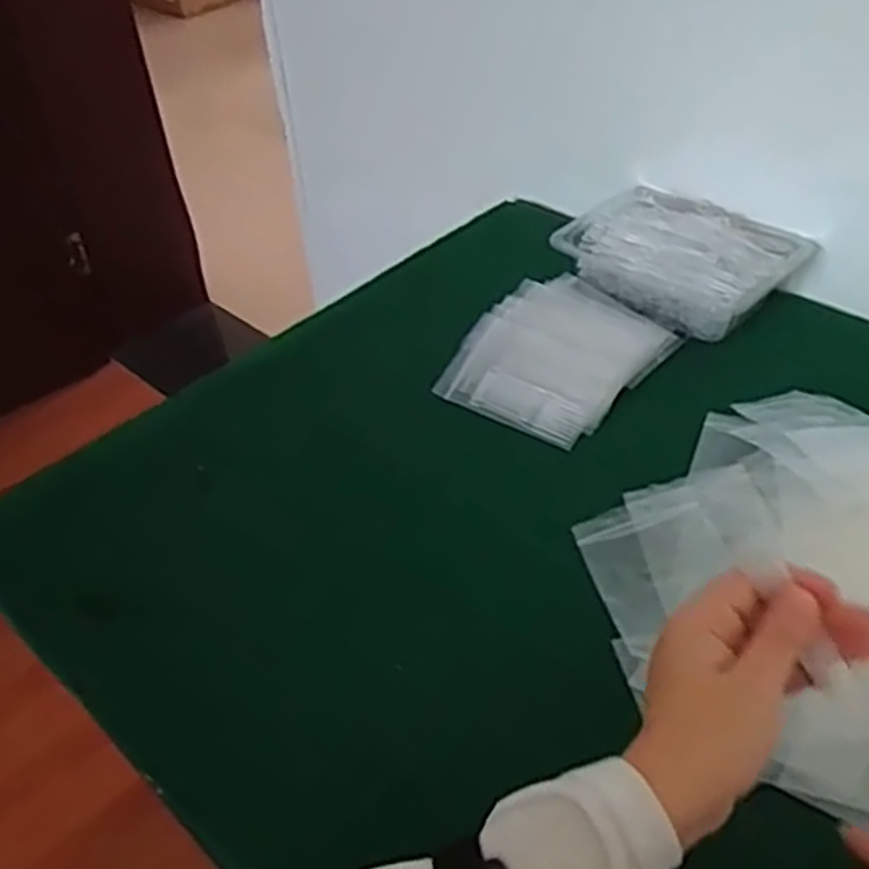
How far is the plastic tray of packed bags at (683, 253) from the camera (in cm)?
76.2
